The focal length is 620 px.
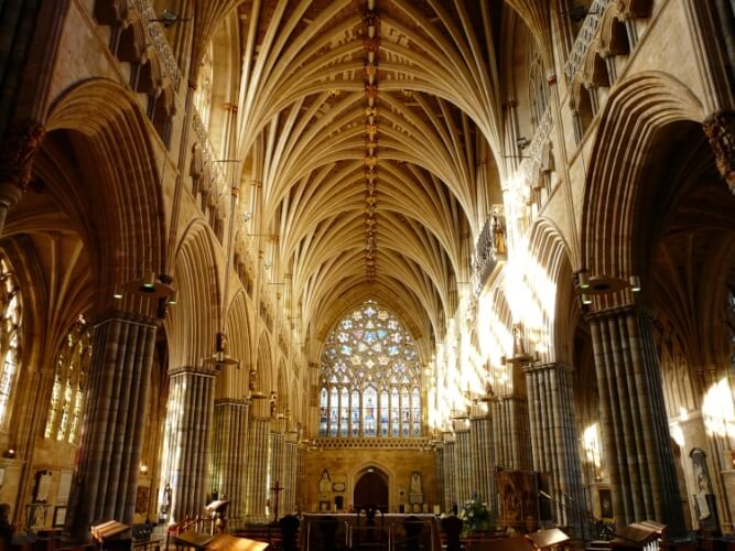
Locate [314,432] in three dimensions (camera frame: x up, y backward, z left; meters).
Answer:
(-10.74, -42.62, 3.62)

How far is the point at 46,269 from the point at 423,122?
50.9ft

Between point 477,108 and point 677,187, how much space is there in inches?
366

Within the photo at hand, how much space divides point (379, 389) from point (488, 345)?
21283 mm

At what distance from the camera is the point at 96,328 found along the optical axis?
12.7 meters

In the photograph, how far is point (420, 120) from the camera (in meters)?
26.1

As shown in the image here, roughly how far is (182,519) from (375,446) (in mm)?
27643

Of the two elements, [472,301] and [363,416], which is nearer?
[472,301]

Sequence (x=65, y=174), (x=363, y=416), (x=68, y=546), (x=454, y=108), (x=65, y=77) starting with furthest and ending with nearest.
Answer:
(x=363, y=416) → (x=454, y=108) → (x=65, y=174) → (x=68, y=546) → (x=65, y=77)

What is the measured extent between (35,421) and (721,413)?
935 inches

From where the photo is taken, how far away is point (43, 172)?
1301cm

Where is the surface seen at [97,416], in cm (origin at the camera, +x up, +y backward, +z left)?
(-266, -1180, 511)

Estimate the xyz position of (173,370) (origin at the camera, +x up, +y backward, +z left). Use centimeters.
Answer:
(-261, -1708, 531)

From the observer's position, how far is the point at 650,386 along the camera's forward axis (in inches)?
471

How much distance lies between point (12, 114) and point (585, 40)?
10931 mm

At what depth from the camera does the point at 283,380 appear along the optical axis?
3241 centimetres

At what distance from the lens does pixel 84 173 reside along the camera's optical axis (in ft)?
41.9

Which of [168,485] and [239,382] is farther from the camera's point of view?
[239,382]

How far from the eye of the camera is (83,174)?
42.8 feet

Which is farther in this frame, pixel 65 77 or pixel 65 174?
pixel 65 174

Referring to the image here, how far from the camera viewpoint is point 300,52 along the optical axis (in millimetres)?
21375

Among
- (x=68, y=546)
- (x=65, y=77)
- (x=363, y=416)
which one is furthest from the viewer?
(x=363, y=416)

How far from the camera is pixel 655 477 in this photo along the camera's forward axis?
11.3 m
